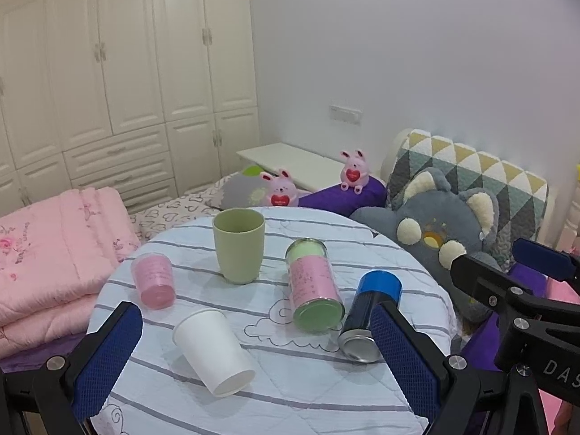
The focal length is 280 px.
Q1. closer to camera: the grey plush toy or the white paper cup at (214, 353)? Answer in a sentence.
A1. From the camera's viewpoint, the closer of the grey plush toy and the white paper cup at (214, 353) is the white paper cup.

Q2. closer to camera: the green cup at (239, 244) or the folded pink quilt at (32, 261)? Answer in a sentence.
A2. From the camera's viewpoint, the closer of the green cup at (239, 244) and the folded pink quilt is the green cup.

Q3. closer to camera: the patterned cushion or the small pink cup at (153, 281)? Answer in a sentence.
A3. From the camera's viewpoint, the closer of the patterned cushion and the small pink cup at (153, 281) is the small pink cup.

